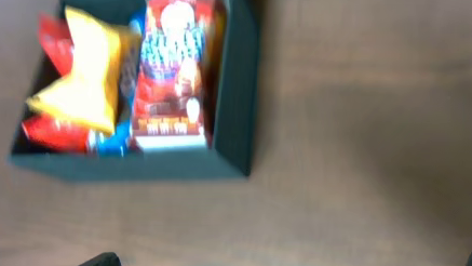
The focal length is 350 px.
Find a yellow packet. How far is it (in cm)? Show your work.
Pixel: (79, 98)
Edges: (69, 120), (101, 21)
Span in pixels = √((101 − 69)² + (120 − 21)²) = 104 px
True span ≈ 9.1 cm
Distance = focal length × true span / span in pixels = 350 × 9.1 / 104 = 30.6 cm
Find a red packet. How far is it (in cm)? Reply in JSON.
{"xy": [52, 132], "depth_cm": 31.2}
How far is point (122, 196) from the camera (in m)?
0.355
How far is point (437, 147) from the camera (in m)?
0.308
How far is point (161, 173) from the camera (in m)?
0.328
